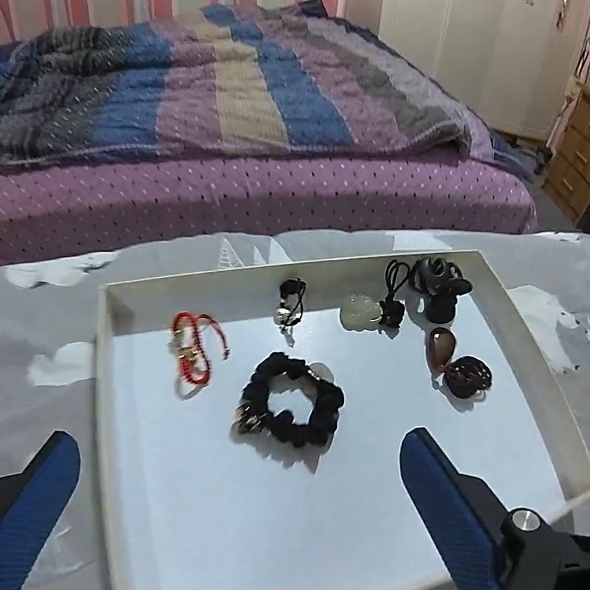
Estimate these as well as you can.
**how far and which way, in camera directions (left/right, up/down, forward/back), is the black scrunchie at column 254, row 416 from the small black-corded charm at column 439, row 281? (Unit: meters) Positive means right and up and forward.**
[-0.150, -0.091, -0.047]

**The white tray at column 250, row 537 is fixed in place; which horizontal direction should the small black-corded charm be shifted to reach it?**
left

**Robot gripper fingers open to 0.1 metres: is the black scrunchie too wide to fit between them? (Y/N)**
N

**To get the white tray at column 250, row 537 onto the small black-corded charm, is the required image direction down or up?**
up

